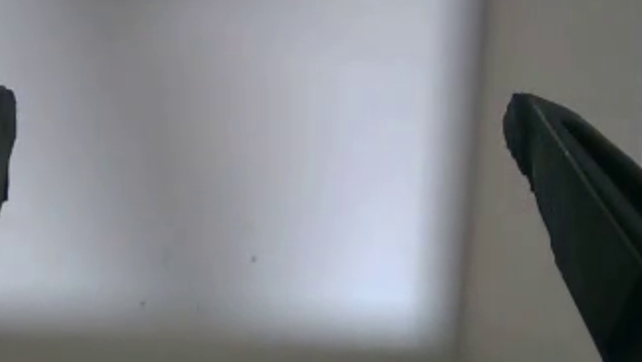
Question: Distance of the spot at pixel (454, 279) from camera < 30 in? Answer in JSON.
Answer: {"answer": true}

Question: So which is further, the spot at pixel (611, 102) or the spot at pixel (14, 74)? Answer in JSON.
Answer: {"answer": "spot at pixel (14, 74)"}

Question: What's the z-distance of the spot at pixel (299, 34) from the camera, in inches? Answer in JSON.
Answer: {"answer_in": 13.8}

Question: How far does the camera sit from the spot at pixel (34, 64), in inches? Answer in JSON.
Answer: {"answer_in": 12.9}

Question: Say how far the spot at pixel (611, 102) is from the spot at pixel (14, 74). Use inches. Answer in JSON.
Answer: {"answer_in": 10.9}

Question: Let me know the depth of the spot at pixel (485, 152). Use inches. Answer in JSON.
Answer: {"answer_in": 14.0}

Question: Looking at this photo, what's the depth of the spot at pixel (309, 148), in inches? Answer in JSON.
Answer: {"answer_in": 14.3}

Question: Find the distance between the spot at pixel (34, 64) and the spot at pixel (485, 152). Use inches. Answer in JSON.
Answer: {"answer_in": 9.5}

